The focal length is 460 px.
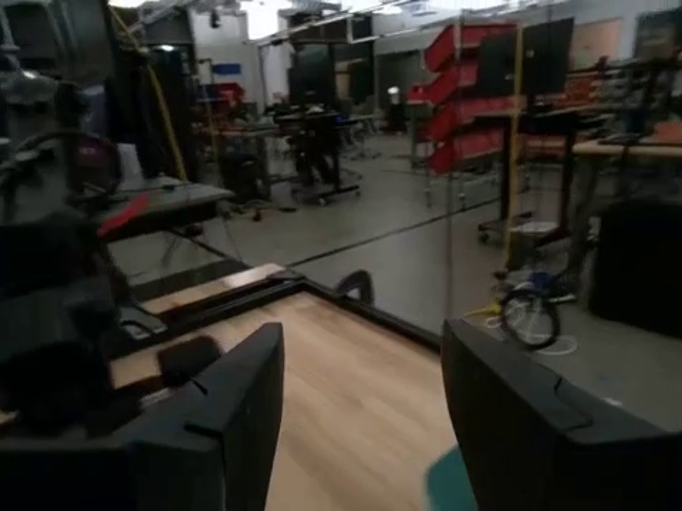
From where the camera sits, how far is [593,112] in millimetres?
2937

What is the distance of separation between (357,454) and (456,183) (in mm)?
4595

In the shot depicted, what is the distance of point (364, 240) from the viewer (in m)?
3.752

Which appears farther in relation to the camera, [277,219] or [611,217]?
[277,219]

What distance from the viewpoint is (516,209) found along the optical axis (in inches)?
138.02

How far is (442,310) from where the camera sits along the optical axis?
2.630m

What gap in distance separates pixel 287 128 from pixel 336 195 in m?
0.879

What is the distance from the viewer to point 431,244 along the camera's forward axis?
11.825 ft

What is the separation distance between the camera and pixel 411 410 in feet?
1.828

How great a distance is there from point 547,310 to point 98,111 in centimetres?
196.1

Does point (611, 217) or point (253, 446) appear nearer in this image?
point (253, 446)

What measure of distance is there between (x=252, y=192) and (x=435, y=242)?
2.293 m

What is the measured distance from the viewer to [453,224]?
13.240 feet

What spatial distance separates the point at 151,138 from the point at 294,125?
356.1 cm

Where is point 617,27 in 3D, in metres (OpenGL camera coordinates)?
(2.582, 2.141, -4.514)

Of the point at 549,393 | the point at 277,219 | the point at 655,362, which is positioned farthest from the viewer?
the point at 277,219

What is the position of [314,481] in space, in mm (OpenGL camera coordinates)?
(-27, -226, -459)

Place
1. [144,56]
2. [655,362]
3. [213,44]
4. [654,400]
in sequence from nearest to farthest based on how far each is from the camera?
[144,56] < [654,400] < [655,362] < [213,44]

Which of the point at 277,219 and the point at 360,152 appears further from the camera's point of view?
the point at 360,152

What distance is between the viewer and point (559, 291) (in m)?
2.688

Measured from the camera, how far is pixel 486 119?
12.464 feet

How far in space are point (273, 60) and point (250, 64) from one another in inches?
10.43

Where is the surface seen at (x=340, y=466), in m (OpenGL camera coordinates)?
(-0.001, -0.218, -0.477)
